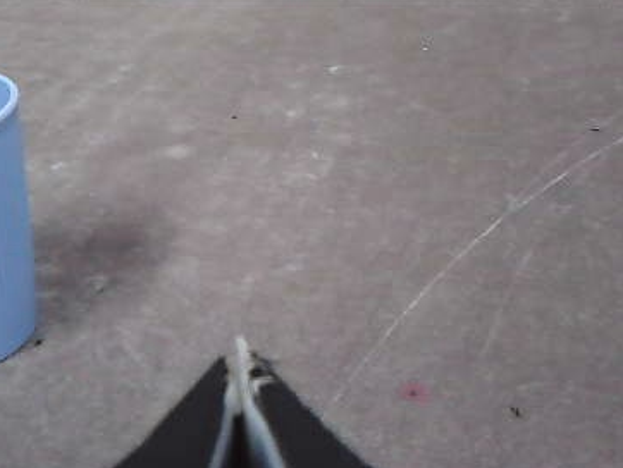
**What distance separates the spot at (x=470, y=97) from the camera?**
52.7 centimetres

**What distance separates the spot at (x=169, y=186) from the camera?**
43.5 centimetres

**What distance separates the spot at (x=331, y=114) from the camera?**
51.1 centimetres

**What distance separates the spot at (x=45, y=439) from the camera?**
27.9 centimetres

